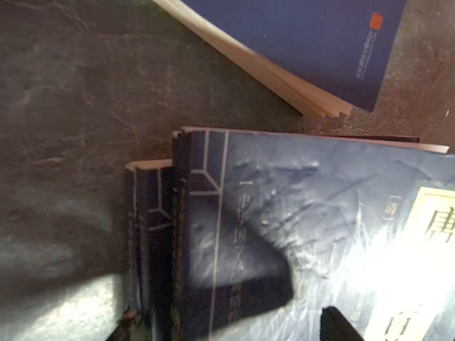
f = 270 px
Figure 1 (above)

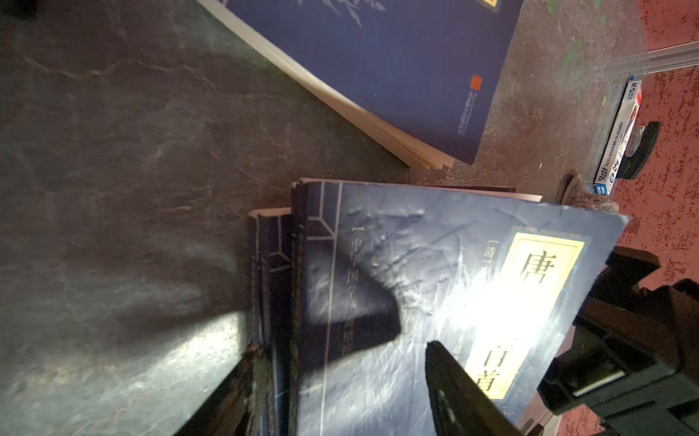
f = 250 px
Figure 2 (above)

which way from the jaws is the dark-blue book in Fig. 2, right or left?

right

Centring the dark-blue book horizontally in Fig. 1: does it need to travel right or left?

left

